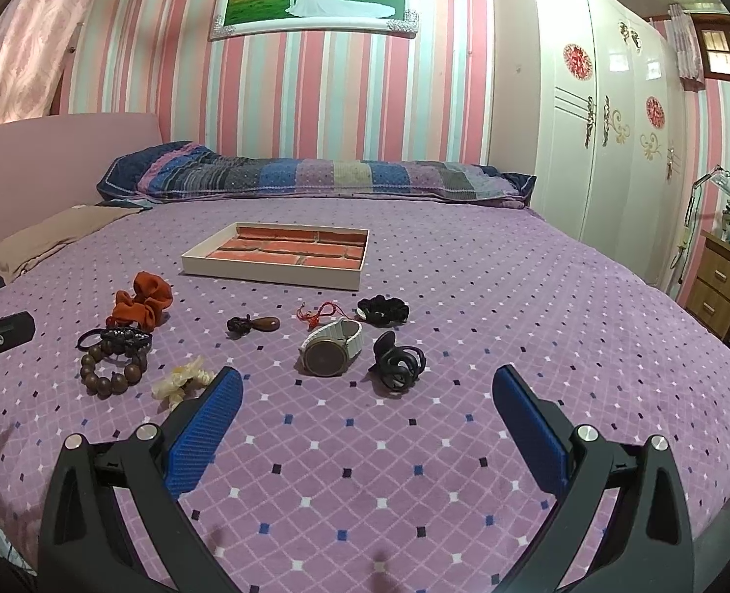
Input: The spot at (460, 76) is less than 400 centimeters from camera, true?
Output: yes
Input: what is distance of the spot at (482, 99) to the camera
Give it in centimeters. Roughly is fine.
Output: 157 centimeters
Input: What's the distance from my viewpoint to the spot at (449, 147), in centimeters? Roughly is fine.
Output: 173 centimeters
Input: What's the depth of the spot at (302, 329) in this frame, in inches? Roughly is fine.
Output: 14 inches
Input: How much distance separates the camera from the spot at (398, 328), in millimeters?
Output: 384 millimeters
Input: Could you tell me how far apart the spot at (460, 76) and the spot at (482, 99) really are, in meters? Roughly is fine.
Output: 0.21 meters
